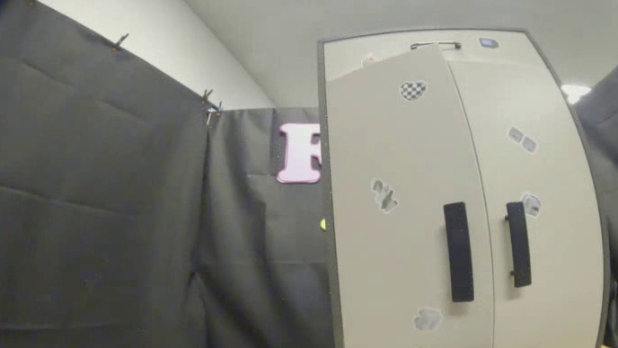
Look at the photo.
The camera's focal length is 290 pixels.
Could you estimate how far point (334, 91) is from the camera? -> 62 centimeters.
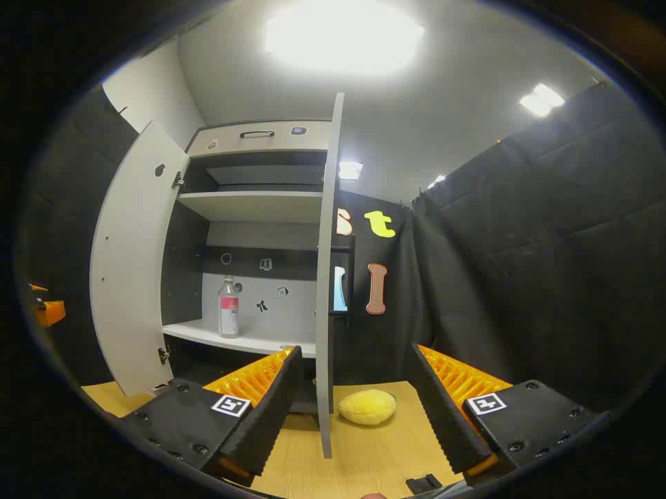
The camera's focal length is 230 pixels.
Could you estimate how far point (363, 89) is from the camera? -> 128 centimeters.
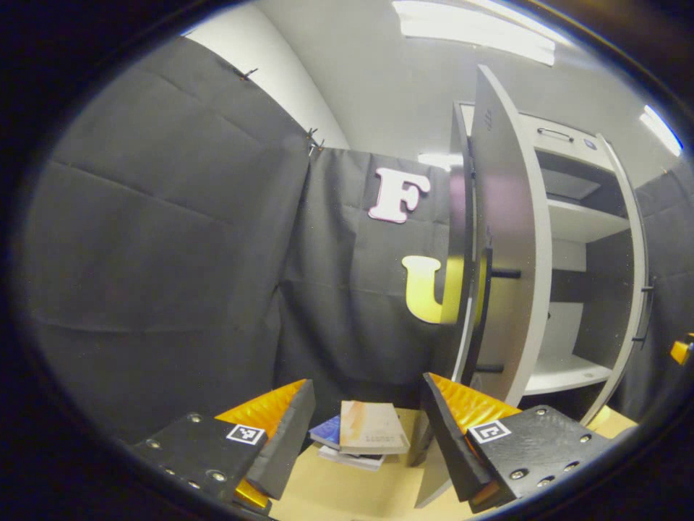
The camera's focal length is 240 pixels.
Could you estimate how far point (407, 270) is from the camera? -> 81 centimeters.
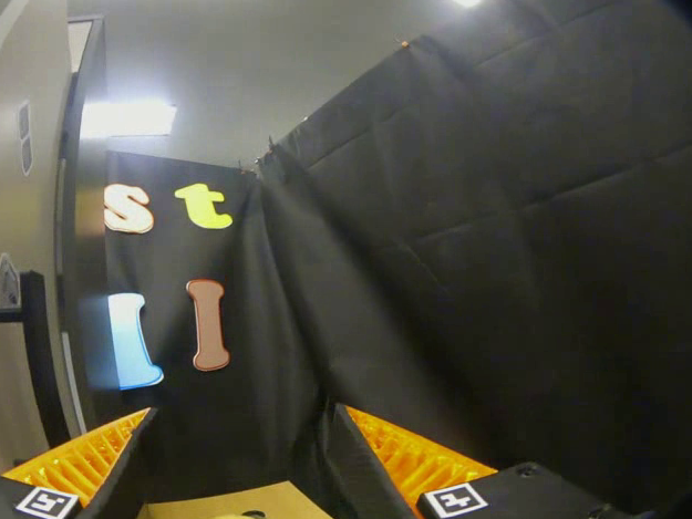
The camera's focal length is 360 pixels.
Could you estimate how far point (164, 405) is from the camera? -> 76 centimeters.
